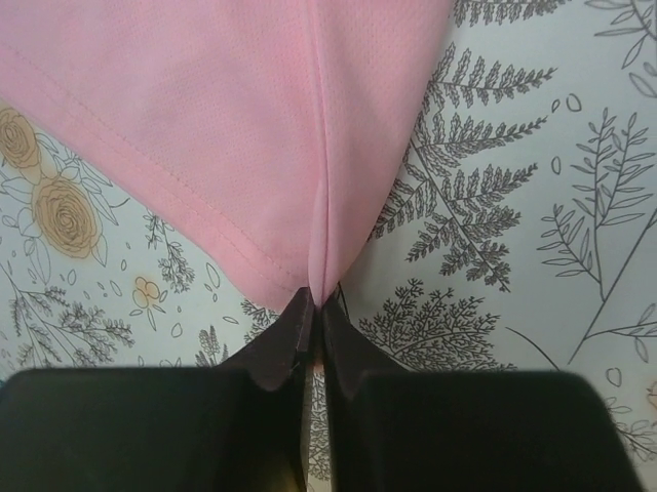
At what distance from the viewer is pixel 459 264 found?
0.132 metres

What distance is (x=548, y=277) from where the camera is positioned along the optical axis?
0.408 feet

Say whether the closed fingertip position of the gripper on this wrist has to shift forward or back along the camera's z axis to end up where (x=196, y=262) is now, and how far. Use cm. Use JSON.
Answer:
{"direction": "forward", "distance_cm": 1.9}

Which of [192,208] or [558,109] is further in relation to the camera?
[192,208]

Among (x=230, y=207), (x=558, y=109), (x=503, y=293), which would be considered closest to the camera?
(x=558, y=109)

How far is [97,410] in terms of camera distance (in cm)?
3.2

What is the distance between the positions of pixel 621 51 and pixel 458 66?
39 mm

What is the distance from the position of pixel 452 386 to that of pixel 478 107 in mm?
104

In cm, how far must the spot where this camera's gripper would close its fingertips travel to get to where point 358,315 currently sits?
1.7

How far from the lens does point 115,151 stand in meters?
0.161

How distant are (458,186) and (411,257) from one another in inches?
1.12

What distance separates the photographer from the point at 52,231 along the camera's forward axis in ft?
0.629

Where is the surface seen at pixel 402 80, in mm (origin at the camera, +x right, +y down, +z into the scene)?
(24, -49, 116)

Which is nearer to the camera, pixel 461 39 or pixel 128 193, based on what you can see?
pixel 461 39

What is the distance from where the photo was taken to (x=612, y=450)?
30 millimetres

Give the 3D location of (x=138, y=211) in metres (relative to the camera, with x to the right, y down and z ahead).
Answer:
(-0.077, -0.016, 0.170)

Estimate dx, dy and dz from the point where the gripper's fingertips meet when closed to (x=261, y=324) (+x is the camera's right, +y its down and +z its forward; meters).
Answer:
(-0.023, 0.013, 0.019)

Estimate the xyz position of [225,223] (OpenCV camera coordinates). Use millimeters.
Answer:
(-37, -10, 155)

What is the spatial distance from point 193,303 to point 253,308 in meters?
0.030

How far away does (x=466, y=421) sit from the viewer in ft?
0.102

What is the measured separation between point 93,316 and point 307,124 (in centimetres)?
15.1

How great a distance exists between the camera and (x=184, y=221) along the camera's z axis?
0.161 metres

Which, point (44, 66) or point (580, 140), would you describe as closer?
point (580, 140)

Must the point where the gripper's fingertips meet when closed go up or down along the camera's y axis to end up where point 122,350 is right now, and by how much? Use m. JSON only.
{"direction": "down", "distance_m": 0.033}

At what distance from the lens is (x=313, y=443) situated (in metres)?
0.110

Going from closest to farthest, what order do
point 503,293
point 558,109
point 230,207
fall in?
1. point 558,109
2. point 503,293
3. point 230,207
